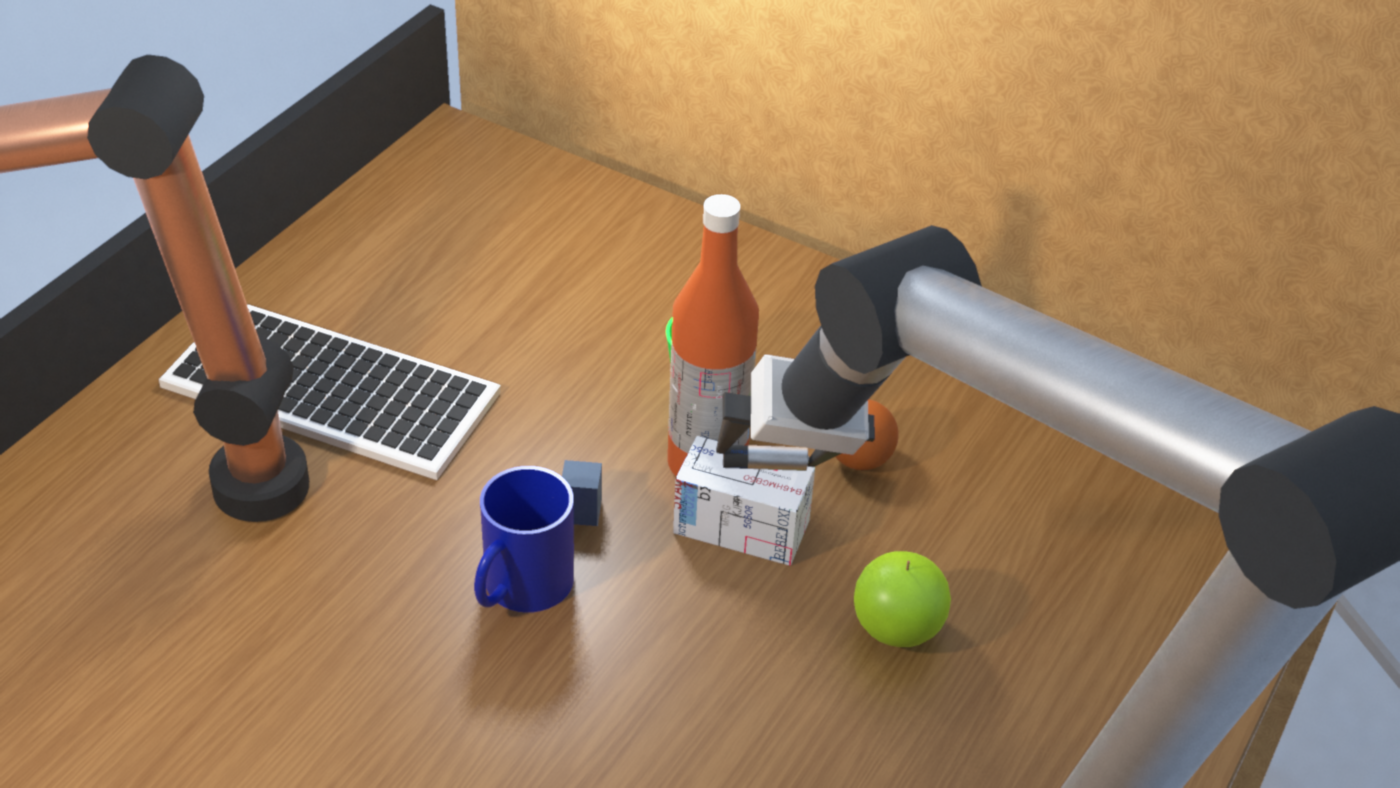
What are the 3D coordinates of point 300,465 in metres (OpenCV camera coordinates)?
(-0.362, 0.065, 1.699)

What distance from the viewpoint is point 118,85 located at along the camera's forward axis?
1.427m

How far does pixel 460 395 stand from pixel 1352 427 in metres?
1.043

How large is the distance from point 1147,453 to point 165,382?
1109 mm

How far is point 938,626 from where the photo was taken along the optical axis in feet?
5.203

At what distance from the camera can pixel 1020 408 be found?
109.4 centimetres

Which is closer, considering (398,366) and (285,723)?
(285,723)

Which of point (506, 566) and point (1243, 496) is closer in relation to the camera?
point (1243, 496)

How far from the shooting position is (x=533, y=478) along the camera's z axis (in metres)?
1.623

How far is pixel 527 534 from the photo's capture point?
1561 mm

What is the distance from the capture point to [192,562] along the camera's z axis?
165.6 cm

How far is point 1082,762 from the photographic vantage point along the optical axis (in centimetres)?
117.1

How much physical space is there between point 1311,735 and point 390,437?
160.6 centimetres

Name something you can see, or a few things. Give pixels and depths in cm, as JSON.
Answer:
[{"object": "mug", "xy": [526, 556], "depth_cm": 157.9}, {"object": "keyboard", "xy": [362, 395], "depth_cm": 179.5}]

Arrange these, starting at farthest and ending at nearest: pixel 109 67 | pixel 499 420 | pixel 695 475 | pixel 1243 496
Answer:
pixel 109 67 → pixel 499 420 → pixel 695 475 → pixel 1243 496

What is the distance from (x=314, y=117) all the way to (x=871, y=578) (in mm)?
806

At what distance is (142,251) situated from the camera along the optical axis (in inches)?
71.24

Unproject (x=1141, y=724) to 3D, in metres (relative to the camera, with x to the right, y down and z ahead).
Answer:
(0.254, 0.190, 1.081)
